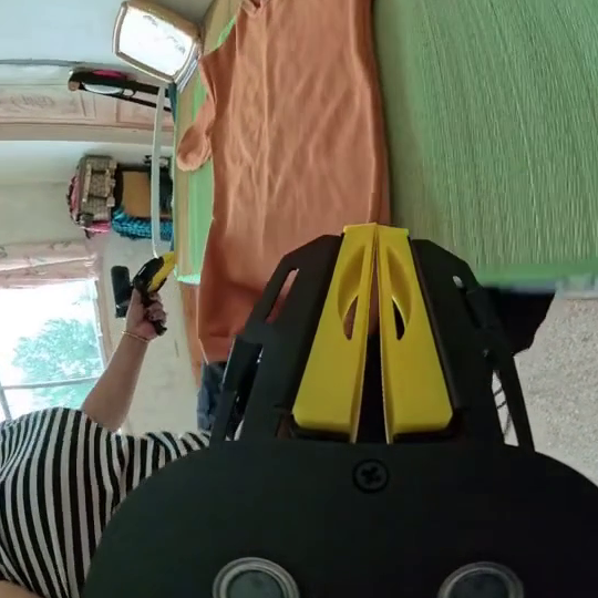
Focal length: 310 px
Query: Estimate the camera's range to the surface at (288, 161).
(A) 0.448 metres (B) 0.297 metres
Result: (A)
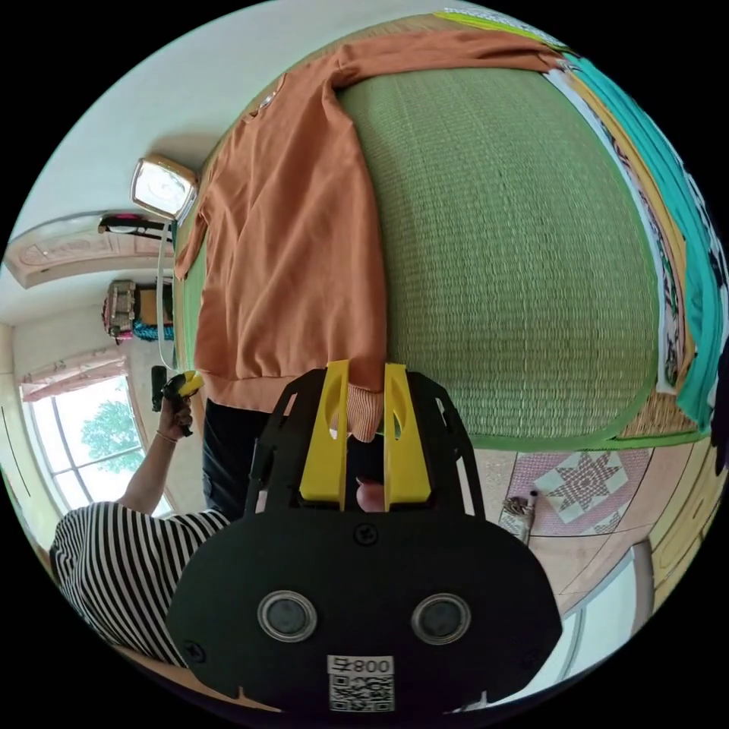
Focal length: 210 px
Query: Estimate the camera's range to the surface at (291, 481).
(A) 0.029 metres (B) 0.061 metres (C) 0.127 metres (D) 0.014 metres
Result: (B)
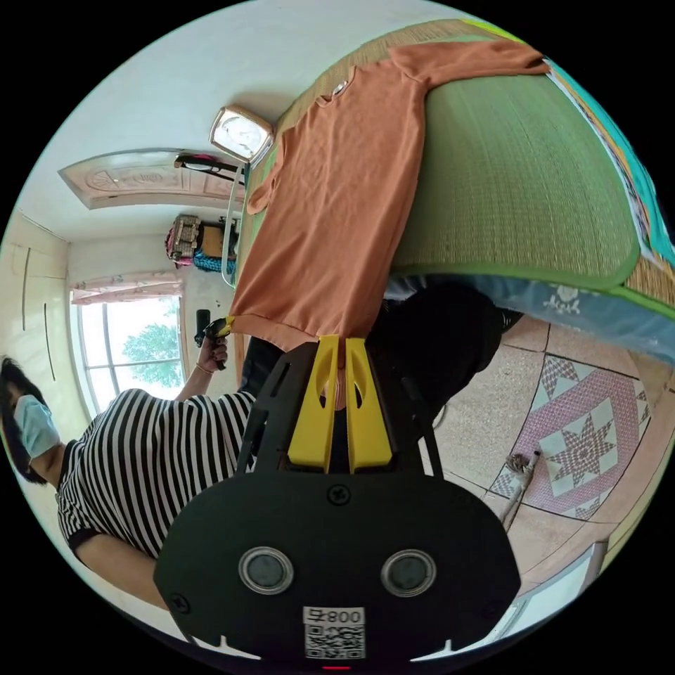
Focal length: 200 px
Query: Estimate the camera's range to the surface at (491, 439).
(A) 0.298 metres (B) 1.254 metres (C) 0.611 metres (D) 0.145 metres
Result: (C)
